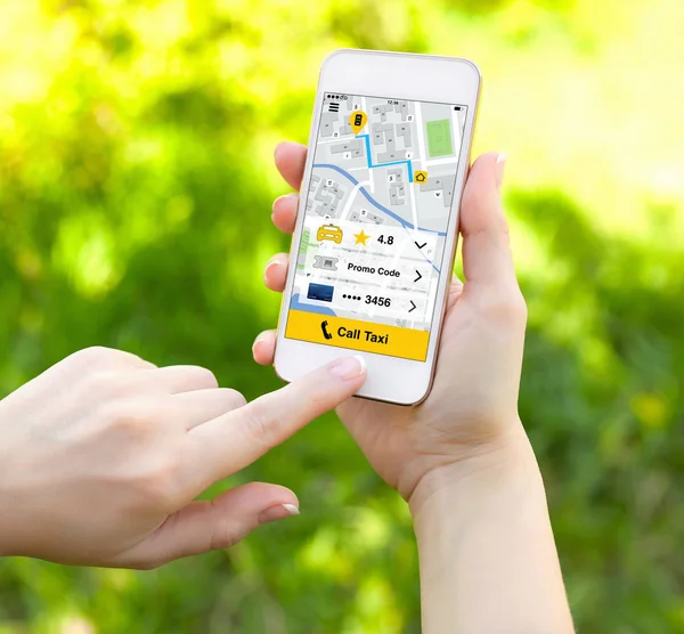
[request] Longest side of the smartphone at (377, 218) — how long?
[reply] It's 132 millimetres long.
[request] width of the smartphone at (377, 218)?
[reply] The smartphone at (377, 218): about 61 millimetres.
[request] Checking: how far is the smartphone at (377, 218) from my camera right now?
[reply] Approximately 465 millimetres.
